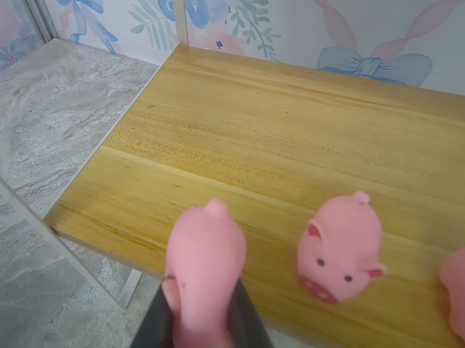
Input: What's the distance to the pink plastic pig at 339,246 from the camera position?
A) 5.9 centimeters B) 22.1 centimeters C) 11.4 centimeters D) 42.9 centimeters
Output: C
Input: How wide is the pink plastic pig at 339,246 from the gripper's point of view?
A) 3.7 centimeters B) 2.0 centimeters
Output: A
